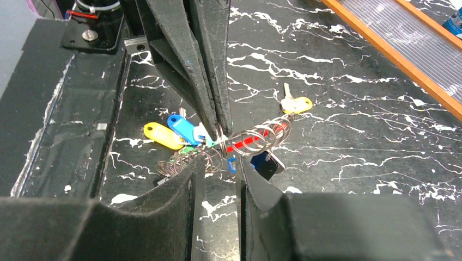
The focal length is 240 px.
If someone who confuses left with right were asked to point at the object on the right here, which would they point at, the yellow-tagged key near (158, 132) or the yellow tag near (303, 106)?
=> the yellow-tagged key
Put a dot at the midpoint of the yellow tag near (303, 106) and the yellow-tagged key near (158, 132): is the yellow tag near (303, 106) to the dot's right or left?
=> right
